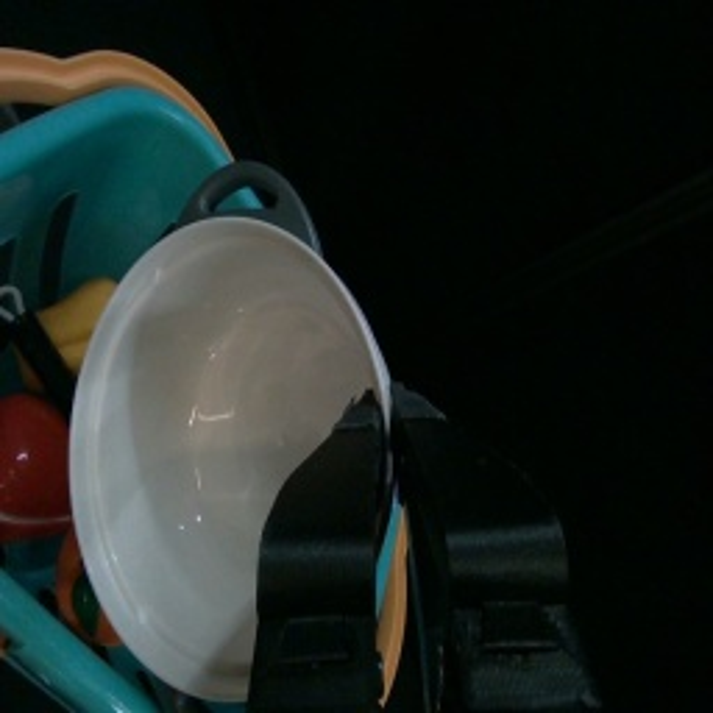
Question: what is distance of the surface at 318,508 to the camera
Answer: 8.0 cm

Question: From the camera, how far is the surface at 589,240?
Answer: 45.3 cm

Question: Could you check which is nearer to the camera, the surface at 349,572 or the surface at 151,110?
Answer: the surface at 349,572

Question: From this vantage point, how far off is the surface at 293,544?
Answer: 7.2 cm

